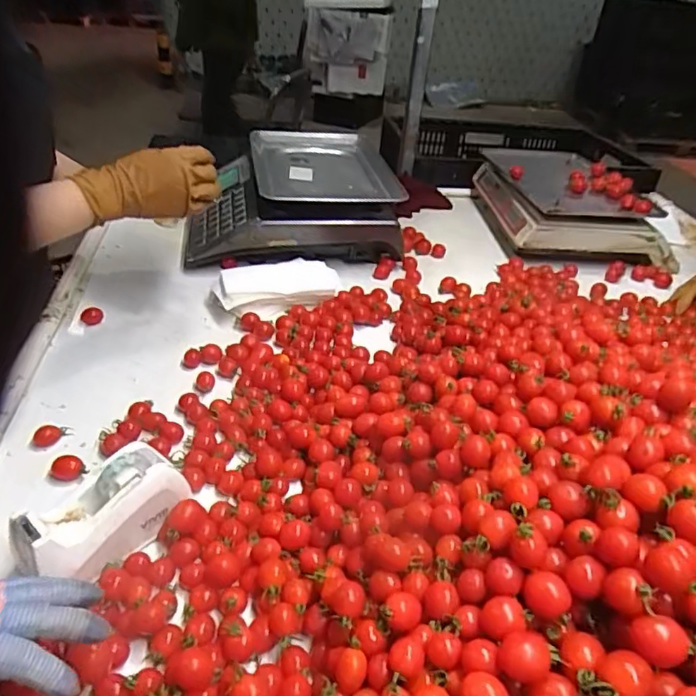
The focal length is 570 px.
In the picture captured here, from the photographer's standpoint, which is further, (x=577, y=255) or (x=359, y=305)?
(x=577, y=255)

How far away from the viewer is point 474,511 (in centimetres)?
43.7

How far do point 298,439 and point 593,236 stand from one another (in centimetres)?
69.9

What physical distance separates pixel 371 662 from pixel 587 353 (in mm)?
355

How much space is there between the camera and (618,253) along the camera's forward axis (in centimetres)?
102.0

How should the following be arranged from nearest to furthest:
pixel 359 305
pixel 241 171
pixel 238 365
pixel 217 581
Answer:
pixel 217 581
pixel 238 365
pixel 359 305
pixel 241 171

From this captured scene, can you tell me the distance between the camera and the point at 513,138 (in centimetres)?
156.1

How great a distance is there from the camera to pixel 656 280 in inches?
39.59

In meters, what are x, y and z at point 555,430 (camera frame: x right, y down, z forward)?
(0.183, 0.072, 0.499)

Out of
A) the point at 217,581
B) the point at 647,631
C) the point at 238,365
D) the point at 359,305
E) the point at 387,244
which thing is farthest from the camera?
the point at 387,244

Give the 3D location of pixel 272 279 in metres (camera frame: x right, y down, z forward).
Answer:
(-0.118, -0.108, 0.890)

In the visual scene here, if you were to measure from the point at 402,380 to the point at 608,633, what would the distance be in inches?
13.26

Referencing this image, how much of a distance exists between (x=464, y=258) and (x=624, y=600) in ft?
2.556

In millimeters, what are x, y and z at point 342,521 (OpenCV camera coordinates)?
(-5, 149, 487)

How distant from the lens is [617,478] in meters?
0.419

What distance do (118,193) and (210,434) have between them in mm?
287

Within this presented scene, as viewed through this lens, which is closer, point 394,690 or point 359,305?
point 394,690

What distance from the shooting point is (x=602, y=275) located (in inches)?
40.15

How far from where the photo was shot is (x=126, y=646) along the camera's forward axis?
1.405 feet

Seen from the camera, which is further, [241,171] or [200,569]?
[241,171]

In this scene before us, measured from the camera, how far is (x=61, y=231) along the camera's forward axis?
2.082 ft

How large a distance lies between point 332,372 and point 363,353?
0.075 m

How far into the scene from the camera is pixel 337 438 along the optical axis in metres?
0.586
